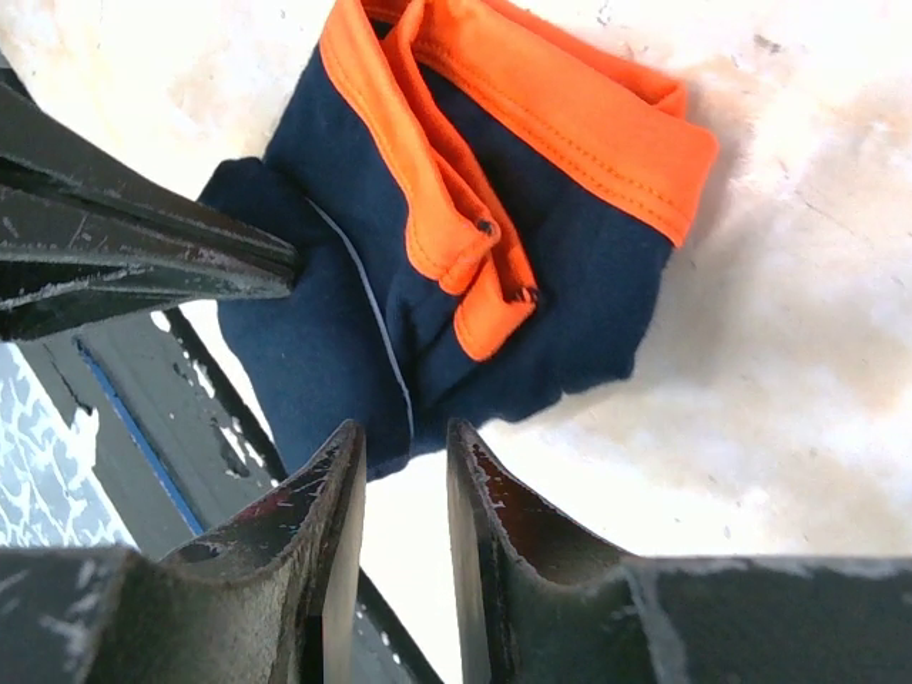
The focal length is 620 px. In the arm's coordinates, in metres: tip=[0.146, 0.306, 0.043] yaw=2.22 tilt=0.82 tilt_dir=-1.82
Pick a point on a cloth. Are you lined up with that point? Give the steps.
Cloth: pixel (475, 181)
Spot straight below the gripper: (436, 415)
Error right in the picture ≈ 0.013 m
Error up in the picture ≈ 0.059 m
Picture right, in the arm's axes = (cos(yaw), sin(yaw)) = (cos(2.22), sin(2.22)) = (-0.605, 0.797)
Picture up, in the arm's axes = (-sin(yaw), cos(yaw)) = (-0.797, -0.605)
Move = error right * picture right + error up * picture up = 0.013 * (-0.605, 0.797) + 0.059 * (-0.797, -0.605) = (-0.055, -0.025) m
Target = tip + move = (0.146, 0.306) + (-0.055, -0.025) = (0.091, 0.281) m
Distance to move = sqrt((-0.055)^2 + (-0.025)^2) = 0.060 m
Lined up (within 0.02 m)? 0.060 >= 0.02, so no
